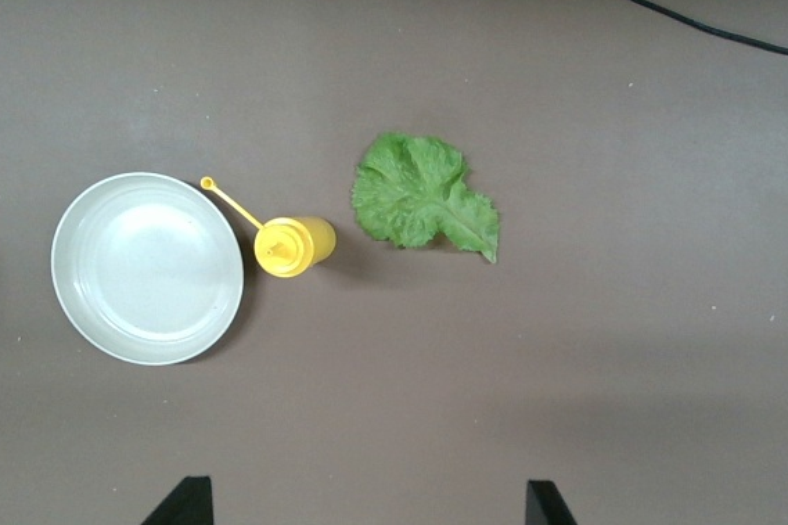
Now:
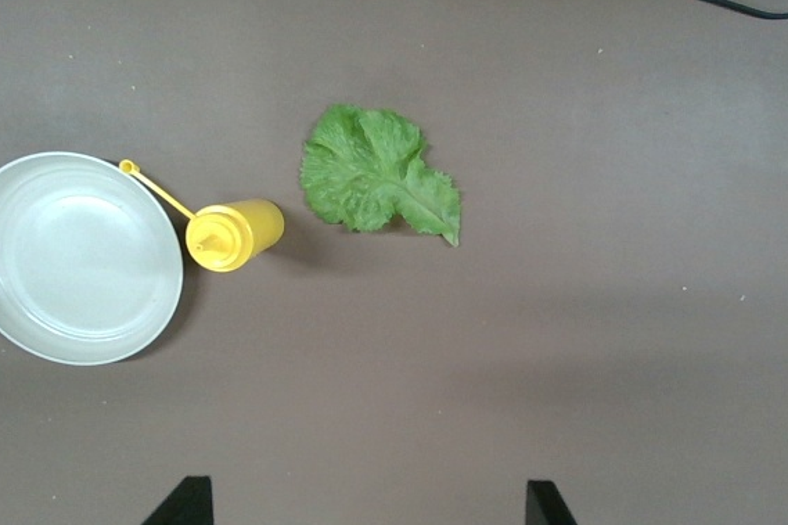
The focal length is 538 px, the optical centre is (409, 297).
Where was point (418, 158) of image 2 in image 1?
[461, 181]
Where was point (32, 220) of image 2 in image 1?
[113, 233]
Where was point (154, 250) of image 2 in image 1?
[218, 261]
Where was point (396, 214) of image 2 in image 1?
[439, 231]
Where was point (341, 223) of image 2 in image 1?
[388, 240]
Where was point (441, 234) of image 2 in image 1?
[480, 252]
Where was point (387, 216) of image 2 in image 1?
[430, 234]
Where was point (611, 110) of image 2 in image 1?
[641, 138]
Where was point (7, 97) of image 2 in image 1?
[100, 125]
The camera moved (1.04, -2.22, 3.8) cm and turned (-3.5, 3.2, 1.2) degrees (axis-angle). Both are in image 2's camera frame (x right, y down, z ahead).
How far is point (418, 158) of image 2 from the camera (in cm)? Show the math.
In image 1: (461, 181)
Lens distortion: small
Corrected for the turn = (461, 181) rotated by (3.5, -3.2, -1.2) degrees = (429, 146)
Parallax in y = 146 - 158 = -12 px
Pixels from centre = 146 - 297 = -151 px
Depth = (focal length * move down - pixels from centre * move ahead) / parallax = (538 * (-2.22) - (-151) * 3.8) / (-12) = (-1194.36 - (-573.8)) / (-12) = -620.56 / (-12) = 51.7 cm
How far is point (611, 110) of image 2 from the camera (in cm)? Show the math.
In image 1: (641, 138)
Lens distortion: small
Corrected for the turn = (641, 138) rotated by (3.5, -3.2, -1.2) degrees = (607, 101)
Parallax in y = 101 - 110 = -9 px, too small to triangulate
Estimated depth ≈ 50.9 cm
